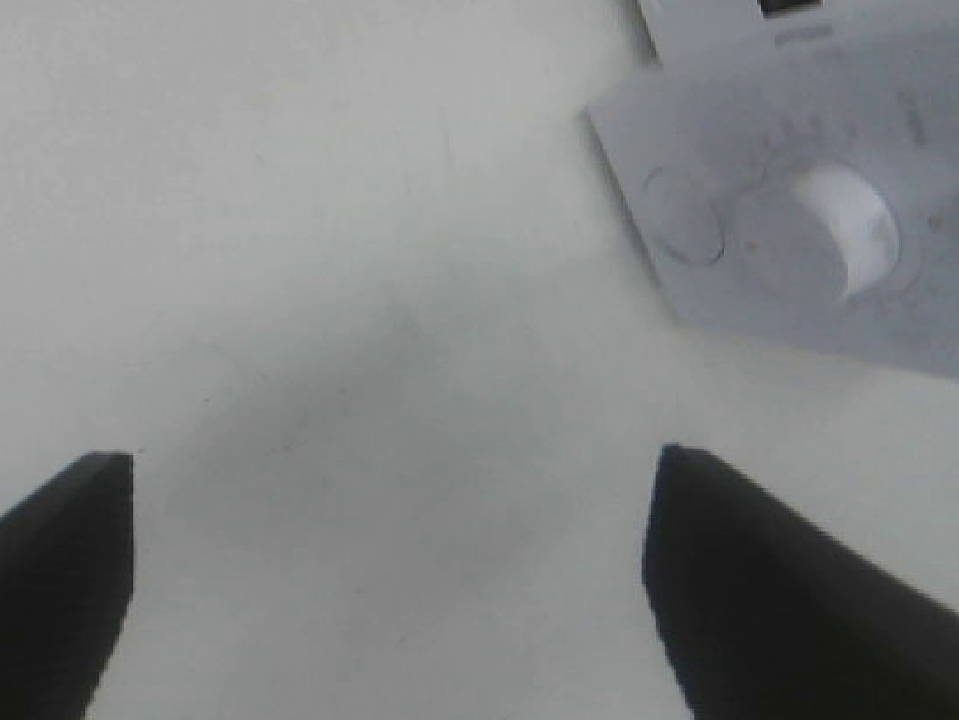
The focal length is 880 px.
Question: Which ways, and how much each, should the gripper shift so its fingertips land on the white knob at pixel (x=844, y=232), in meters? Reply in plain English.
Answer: The fingertips need to go 0.111 metres to the right, 0.007 metres up and 0.101 metres forward.

